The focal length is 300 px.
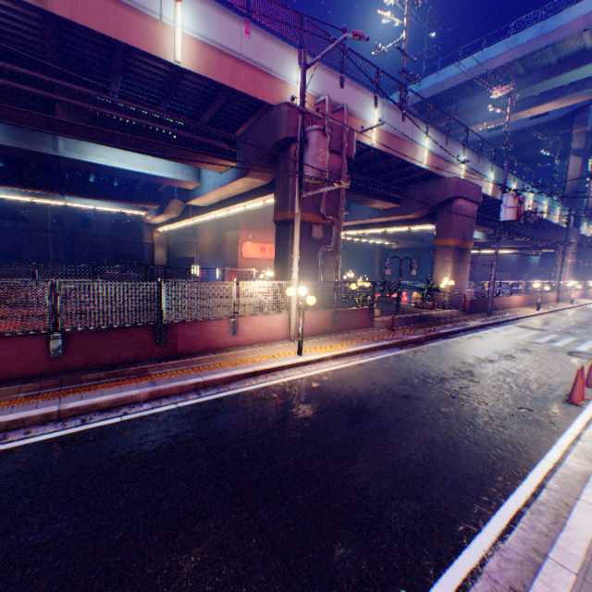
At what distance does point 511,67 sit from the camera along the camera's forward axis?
31812mm

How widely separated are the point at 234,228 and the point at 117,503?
94.2ft

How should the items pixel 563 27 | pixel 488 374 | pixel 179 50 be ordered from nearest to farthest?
1. pixel 488 374
2. pixel 179 50
3. pixel 563 27

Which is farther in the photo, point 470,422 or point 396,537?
point 470,422

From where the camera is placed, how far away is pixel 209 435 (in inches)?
208

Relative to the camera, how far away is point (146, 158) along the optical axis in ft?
57.1

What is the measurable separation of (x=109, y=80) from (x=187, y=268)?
10.3 metres

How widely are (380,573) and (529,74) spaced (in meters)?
46.6

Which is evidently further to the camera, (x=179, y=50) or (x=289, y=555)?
(x=179, y=50)

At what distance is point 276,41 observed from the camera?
39.0 feet

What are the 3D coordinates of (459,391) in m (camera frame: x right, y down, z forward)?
(4.23, 2.48, 7.67)

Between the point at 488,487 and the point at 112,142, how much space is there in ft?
55.3

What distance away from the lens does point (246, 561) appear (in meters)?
3.09

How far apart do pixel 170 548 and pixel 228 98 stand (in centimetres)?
1430

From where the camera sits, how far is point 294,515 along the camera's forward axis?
367cm

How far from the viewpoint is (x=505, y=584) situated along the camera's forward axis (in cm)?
296

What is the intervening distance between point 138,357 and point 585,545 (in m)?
9.05

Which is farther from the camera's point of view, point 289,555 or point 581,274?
point 581,274

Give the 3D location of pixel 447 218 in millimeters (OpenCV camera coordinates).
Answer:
(10746, -5488, 21031)

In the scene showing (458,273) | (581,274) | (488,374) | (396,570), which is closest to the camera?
(396,570)

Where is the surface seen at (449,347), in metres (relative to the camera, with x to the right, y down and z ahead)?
(6.25, 2.09, 12.08)

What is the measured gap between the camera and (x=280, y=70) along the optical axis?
12.2m

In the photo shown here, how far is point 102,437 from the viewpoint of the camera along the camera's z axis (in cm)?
507
